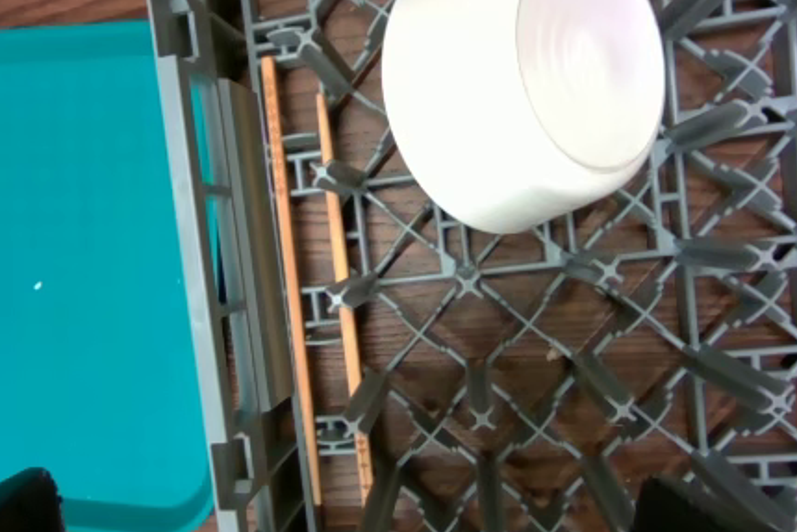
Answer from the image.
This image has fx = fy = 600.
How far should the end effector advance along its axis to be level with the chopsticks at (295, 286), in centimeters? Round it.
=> Around 22cm
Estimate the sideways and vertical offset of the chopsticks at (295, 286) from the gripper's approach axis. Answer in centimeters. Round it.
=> Left: 3cm, then down: 6cm
